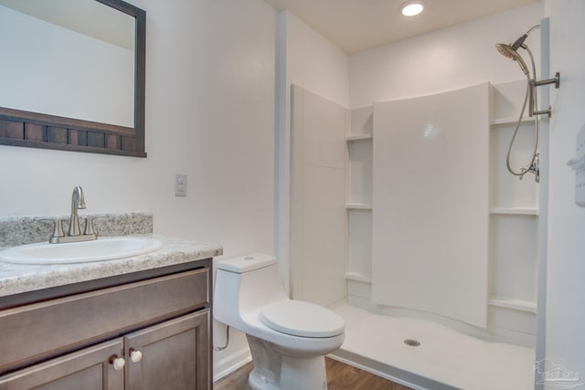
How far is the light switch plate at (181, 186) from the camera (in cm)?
160.3
